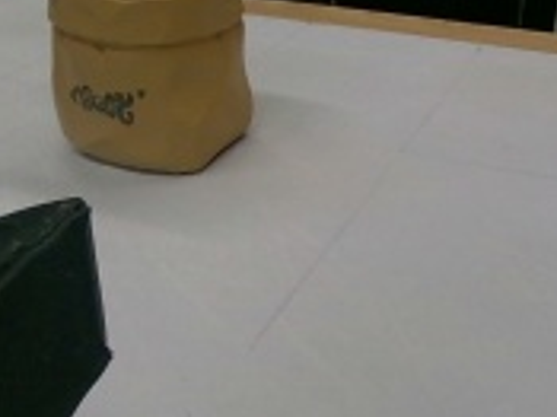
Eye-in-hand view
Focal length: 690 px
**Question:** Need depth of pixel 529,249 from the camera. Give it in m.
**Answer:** Around 0.242 meters.

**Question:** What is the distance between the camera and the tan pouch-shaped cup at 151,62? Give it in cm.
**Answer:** The depth is 27.8 centimeters.

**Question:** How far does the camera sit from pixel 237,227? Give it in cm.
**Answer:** Maybe 27.0 centimeters.

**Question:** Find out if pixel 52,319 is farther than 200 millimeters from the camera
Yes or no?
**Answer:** no

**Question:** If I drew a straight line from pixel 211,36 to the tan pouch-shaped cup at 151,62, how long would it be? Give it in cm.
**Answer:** Estimated: 2.6 centimeters.

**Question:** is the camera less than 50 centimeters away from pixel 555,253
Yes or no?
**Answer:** yes

